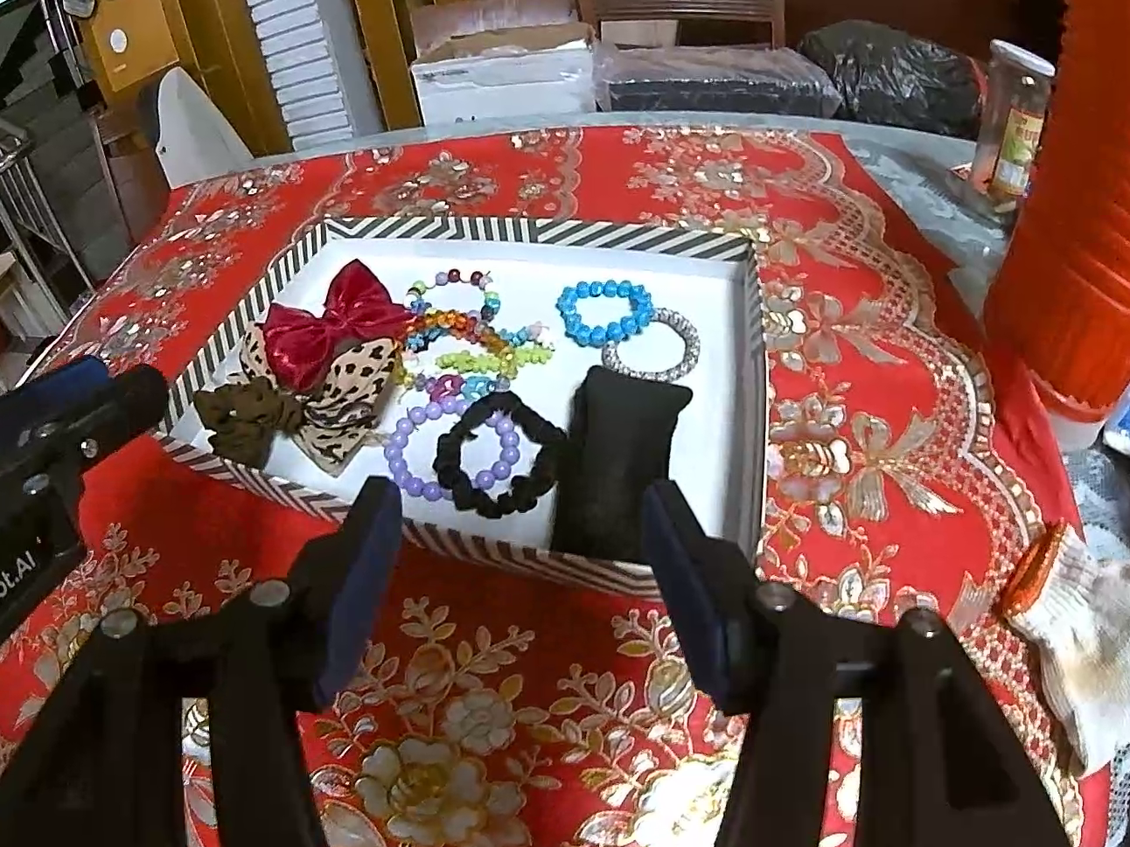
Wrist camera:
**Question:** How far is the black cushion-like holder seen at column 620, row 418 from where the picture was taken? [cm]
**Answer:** Somewhere near 23.1 cm.

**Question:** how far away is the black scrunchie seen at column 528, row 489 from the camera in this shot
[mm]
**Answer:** Depth: 246 mm.

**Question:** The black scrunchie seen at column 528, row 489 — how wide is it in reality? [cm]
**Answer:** 6.2 cm

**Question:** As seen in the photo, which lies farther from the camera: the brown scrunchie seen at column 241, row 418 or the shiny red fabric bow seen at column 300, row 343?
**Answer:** The shiny red fabric bow.

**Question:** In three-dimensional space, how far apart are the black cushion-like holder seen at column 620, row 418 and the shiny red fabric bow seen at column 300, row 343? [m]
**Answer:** Roughly 0.198 m in a straight line.

